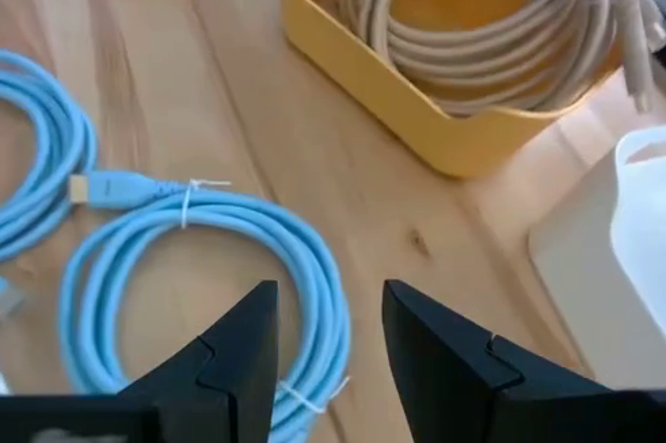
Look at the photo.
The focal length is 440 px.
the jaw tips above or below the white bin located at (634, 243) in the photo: below
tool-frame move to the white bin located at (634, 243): right: 7.6 inches, down: 1.8 inches and forward: 6.0 inches
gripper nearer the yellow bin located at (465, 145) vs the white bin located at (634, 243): yellow bin
